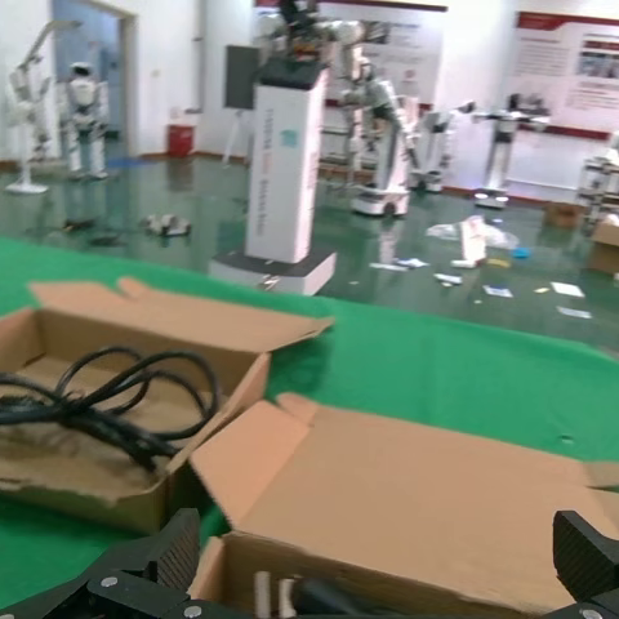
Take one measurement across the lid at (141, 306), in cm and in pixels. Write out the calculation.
Physical size ≈ 29.9 cm
Edges: (32, 284), (303, 339)
Apparent size = √((303 - 32)² + (339 - 284)²) = 277 px
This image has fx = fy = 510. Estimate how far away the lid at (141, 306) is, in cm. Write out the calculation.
Depth = focal length × physical size / apparent size = 510 × 29.9 / 277 = 55.1 cm
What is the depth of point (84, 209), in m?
4.458
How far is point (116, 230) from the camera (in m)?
3.975
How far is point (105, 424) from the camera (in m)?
0.368
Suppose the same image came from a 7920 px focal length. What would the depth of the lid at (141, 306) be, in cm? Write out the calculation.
Depth = focal length × physical size / apparent size = 7920 × 29.9 / 277 = 854.9 cm
